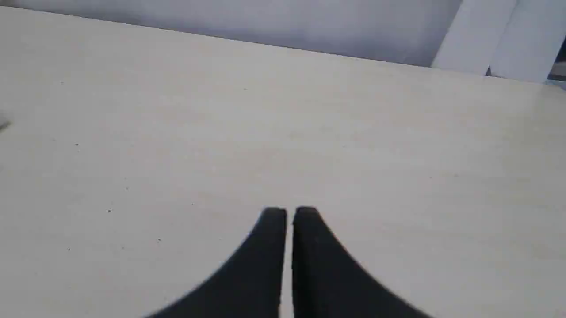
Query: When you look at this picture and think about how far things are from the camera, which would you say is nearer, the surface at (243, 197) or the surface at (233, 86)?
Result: the surface at (243, 197)
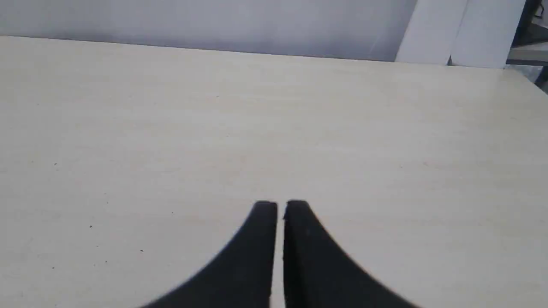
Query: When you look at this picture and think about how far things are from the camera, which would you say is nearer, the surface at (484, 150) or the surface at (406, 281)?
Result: the surface at (406, 281)
